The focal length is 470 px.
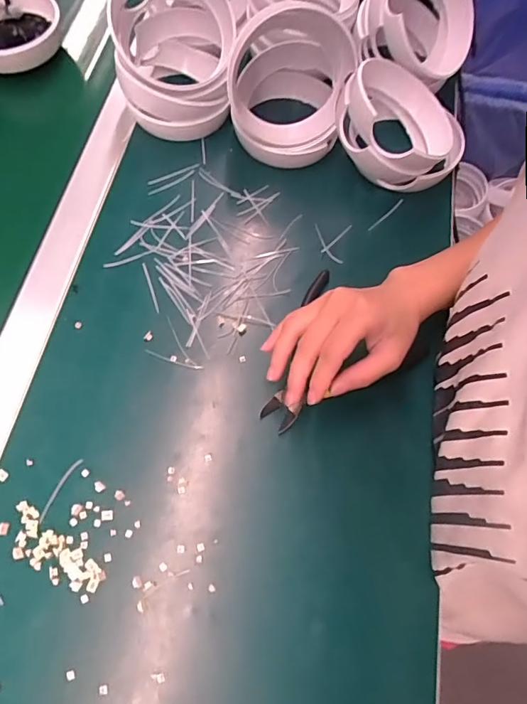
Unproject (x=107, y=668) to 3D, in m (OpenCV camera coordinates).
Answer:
(-0.104, 0.212, 0.314)

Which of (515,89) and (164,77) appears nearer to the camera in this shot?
(164,77)

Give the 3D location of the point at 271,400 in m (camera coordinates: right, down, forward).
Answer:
(0.007, 0.040, 0.387)

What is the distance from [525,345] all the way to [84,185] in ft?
1.403

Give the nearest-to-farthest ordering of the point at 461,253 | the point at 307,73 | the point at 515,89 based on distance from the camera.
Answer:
the point at 461,253
the point at 307,73
the point at 515,89

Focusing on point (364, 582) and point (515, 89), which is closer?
point (364, 582)

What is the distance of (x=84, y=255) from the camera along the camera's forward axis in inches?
17.27

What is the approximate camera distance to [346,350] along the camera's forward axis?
320mm

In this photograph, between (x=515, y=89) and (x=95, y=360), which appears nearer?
(x=95, y=360)

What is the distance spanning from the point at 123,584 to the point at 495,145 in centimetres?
92.5

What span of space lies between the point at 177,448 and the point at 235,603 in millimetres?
120

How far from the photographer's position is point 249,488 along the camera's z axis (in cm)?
36.5

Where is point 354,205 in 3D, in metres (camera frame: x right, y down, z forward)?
(0.094, -0.150, 0.480)

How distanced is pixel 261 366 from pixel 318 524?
0.134m

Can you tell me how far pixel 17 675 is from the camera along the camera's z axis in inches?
12.23

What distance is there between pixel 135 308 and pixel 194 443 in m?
0.133

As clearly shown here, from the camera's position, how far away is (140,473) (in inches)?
14.36

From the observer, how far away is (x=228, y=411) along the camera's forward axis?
0.388m

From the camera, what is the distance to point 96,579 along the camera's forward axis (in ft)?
1.097

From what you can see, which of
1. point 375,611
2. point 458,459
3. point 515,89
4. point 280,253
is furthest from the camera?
point 515,89

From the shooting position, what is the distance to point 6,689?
308 millimetres

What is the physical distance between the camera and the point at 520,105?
2.709ft

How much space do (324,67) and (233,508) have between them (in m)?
0.478
